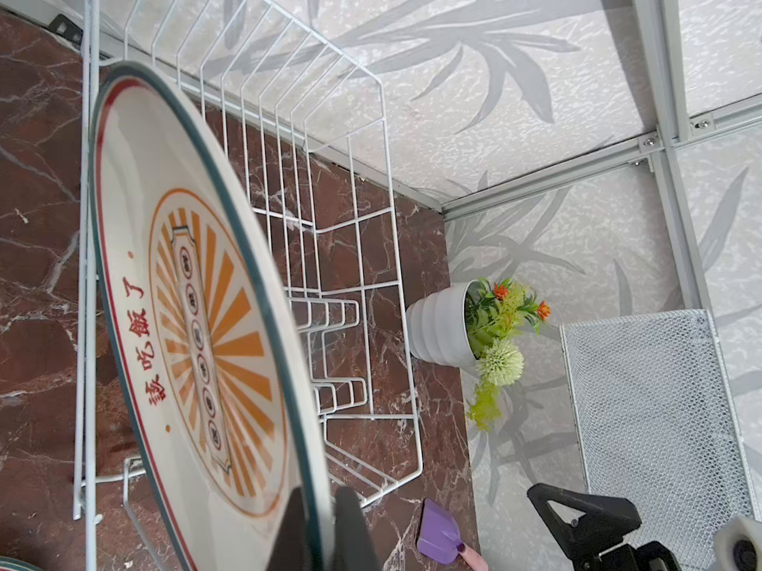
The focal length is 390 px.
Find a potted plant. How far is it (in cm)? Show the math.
Location: (465, 321)
Endpoints: (408, 309), (523, 366)
Size in the image = sqrt((523 - 408)^2 + (366 - 309)^2) = 128 px
Actual size: about 18.6 cm
Depth = focal length * actual size / size in the image = 390 * 18.6 / 128 = 56.7 cm
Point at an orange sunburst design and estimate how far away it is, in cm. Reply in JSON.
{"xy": [224, 386], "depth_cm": 14.1}
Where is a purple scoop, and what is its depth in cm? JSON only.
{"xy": [438, 540], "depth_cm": 60.6}
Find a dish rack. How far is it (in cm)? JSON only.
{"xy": [278, 90], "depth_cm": 49.4}
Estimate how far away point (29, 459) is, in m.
0.283
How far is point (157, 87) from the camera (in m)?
0.098
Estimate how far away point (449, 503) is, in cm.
67.4
